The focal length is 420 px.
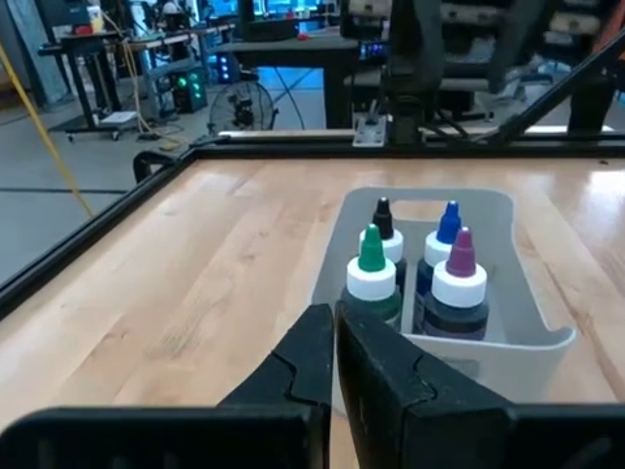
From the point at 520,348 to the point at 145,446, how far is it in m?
0.21

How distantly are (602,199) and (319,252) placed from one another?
358mm

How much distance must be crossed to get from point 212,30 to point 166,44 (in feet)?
2.45

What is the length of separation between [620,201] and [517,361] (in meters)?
0.42

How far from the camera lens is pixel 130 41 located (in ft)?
11.62

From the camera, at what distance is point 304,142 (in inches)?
29.66

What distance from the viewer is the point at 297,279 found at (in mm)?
412

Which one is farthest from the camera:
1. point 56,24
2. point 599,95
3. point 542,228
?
point 56,24

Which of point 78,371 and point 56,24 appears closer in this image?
point 78,371

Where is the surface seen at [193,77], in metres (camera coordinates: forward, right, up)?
(4.108, -1.180, 1.549)

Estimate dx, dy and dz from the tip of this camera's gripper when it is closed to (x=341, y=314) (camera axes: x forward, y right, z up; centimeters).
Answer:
(-1.3, 0.2, 0.2)

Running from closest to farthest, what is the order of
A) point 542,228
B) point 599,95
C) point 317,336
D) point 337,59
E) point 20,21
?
point 317,336, point 542,228, point 599,95, point 337,59, point 20,21

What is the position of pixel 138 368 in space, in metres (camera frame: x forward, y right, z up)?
(0.316, -0.134, -0.103)

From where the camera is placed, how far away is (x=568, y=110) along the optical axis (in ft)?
2.35

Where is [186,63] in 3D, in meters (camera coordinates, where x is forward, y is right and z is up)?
(4.029, -1.221, 1.660)

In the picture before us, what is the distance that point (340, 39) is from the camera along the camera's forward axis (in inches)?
42.26

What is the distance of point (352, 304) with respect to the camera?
0.25m

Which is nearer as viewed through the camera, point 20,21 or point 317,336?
point 317,336

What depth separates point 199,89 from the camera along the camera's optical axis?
417.3 centimetres

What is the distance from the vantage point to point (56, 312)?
0.38 meters

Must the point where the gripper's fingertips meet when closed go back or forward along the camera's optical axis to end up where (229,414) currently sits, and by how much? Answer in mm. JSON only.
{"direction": "back", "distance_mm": 75}

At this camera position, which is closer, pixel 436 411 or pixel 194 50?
pixel 436 411

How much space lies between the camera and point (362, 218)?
0.38m

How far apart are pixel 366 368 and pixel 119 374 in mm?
291

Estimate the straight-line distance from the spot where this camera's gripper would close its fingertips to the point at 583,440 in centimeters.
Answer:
7.5

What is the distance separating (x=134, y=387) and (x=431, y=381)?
291 mm

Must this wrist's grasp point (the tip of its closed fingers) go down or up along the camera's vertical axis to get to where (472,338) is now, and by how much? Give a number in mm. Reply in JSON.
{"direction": "down", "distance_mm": 37}
